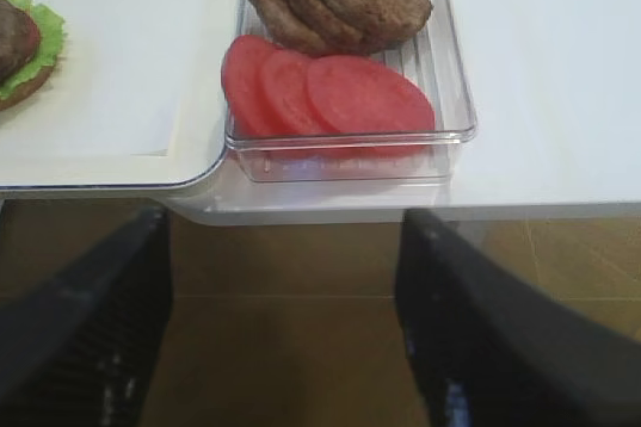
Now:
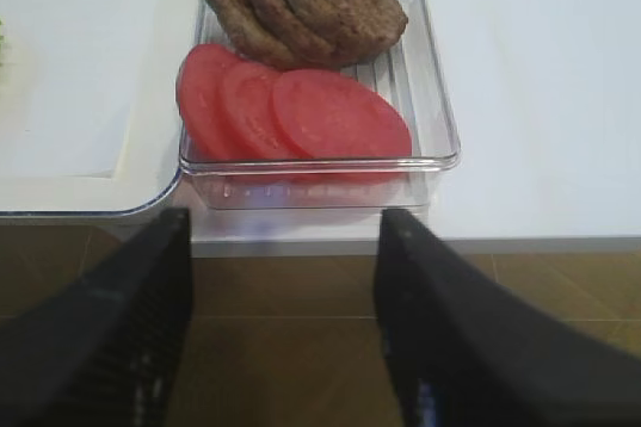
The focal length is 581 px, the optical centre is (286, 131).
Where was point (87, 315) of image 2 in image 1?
on the gripper
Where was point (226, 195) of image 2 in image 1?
[266, 169]
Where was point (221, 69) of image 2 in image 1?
[260, 57]
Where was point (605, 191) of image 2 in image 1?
[619, 161]
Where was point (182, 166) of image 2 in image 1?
[227, 143]
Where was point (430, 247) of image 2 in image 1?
on the gripper
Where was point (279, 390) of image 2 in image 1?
[322, 369]
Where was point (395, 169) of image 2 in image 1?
[419, 143]
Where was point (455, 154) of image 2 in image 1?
[473, 127]
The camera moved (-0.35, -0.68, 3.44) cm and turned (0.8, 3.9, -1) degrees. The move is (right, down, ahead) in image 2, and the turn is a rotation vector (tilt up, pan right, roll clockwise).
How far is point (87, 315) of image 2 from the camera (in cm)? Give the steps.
In image 1: it moves with the camera, so can't triangulate
Depth by eye ≈ 7.5 cm
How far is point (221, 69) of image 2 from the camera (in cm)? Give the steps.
In image 1: (260, 57)
Lens distortion: small
With the camera's turn undone = (260, 57) rotated by (-0.8, -3.9, 1) degrees = (222, 64)
Shift in y = 64 - 69 = -5 px, too small to triangulate
Depth by eye ≈ 30.9 cm
